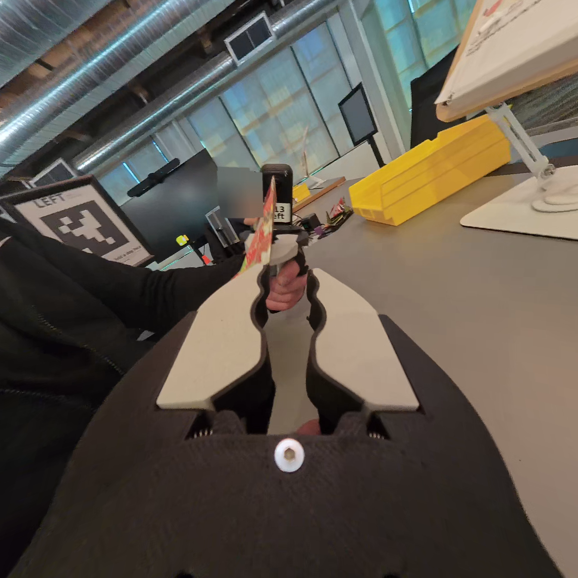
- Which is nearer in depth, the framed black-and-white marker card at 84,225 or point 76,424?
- point 76,424
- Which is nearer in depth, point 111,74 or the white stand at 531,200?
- the white stand at 531,200
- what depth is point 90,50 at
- 241.8 centimetres
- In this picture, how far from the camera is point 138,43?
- 251.9 centimetres
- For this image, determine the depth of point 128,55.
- 256.1 centimetres
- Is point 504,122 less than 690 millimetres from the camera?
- yes
